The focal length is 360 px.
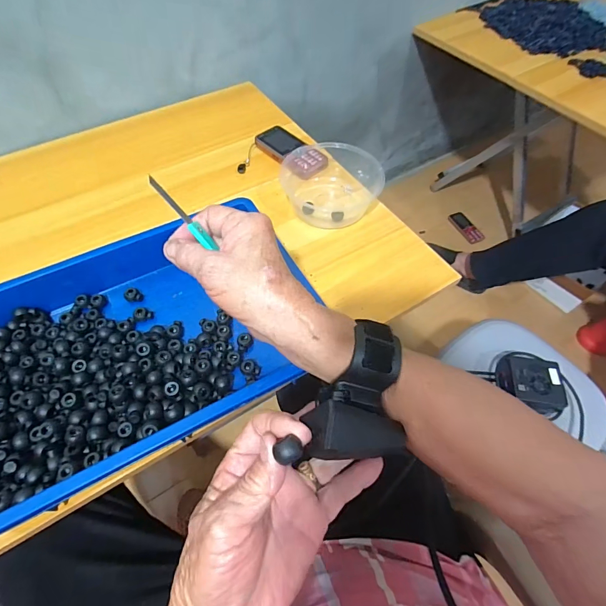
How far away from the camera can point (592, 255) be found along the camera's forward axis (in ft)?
2.489

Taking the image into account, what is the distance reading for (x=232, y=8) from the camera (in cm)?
65.4

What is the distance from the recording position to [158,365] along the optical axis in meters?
0.377

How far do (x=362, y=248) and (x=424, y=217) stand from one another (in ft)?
2.795

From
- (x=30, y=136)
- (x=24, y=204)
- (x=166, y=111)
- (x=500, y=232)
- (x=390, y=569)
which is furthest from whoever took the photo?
(x=500, y=232)

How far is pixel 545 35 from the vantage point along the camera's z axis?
33.93 inches

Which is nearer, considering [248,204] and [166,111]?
[248,204]

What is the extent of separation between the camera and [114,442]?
1.079 feet

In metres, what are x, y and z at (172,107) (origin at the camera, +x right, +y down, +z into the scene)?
(-0.253, -0.379, 0.691)

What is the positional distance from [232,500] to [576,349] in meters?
1.139

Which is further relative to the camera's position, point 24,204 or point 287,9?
point 287,9

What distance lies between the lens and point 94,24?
55.3cm

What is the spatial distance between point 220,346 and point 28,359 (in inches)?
8.34

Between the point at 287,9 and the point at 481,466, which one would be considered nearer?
the point at 481,466

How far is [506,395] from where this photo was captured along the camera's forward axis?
249mm

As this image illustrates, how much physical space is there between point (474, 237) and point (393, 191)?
330 mm

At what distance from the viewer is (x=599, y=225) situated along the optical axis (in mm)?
722

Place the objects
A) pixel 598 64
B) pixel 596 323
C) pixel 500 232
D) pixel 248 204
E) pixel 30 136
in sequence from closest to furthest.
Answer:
pixel 248 204
pixel 30 136
pixel 598 64
pixel 596 323
pixel 500 232

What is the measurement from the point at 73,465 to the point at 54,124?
59.2cm

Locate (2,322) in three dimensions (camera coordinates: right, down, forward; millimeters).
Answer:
(-347, 23, 406)

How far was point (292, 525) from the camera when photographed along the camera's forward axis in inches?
9.50

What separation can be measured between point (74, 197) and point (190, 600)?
22.82 inches

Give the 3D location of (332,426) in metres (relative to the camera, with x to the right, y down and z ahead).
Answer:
(0.018, 0.074, 0.219)
